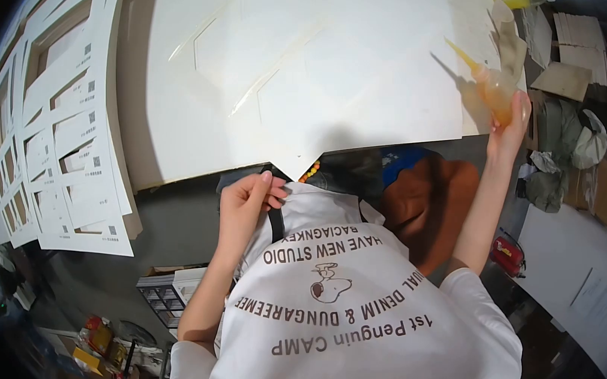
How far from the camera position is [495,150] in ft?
0.867

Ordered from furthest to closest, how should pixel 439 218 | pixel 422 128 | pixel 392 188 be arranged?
pixel 392 188, pixel 439 218, pixel 422 128

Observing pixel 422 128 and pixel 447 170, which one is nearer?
pixel 422 128

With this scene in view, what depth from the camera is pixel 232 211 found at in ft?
0.939

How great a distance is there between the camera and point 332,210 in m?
0.351

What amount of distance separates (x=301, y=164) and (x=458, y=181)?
1.858 feet

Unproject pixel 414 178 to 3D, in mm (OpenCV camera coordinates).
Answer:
(363, -37, 696)

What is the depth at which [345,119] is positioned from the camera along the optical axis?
291 mm

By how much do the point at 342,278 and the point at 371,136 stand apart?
191mm

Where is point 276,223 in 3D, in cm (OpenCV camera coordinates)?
(-4.1, 5.2, 34.8)

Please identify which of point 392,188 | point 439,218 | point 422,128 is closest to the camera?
point 422,128

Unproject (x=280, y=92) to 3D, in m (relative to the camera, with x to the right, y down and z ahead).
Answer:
(-0.030, -0.124, 0.275)

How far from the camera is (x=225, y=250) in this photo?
288 mm

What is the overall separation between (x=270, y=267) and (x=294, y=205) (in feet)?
0.405

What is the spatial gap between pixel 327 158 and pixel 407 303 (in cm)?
28.6

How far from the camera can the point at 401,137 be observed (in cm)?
31.3

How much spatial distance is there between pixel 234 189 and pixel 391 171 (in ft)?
2.307

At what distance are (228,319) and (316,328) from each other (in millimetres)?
104

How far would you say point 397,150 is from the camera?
91.1 cm

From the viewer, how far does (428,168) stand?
693 mm

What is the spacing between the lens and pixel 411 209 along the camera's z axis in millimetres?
641

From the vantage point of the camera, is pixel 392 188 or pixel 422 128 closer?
pixel 422 128
